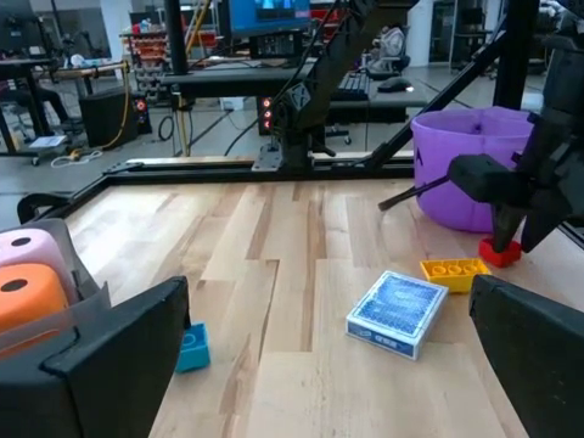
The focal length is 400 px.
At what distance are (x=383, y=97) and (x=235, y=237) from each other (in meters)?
0.815

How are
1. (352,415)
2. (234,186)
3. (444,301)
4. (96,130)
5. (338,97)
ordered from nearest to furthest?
(352,415), (444,301), (234,186), (338,97), (96,130)

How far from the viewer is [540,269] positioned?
1.419 feet

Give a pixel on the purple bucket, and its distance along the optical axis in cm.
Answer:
(447, 140), 46.7 cm

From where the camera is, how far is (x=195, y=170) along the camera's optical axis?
774mm

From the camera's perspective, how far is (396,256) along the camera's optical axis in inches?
18.74

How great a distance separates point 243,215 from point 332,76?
24.8 centimetres

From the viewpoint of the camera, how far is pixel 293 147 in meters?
0.731

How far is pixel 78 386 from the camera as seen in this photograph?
0.062 m

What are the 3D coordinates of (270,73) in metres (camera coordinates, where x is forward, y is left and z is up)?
(1.187, 0.064, 0.437)

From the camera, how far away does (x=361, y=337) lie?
0.349 meters

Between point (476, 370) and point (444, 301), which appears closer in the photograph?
point (476, 370)

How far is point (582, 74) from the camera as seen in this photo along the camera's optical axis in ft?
1.072

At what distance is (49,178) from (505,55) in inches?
153.49

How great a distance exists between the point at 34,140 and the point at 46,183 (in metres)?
1.074

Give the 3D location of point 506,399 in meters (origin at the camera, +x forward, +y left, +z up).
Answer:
(0.284, -0.158, -0.133)

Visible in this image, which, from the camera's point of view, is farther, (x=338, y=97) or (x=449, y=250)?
(x=338, y=97)

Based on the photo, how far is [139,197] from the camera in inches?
27.45

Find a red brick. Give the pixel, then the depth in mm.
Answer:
[501,258], 434 mm
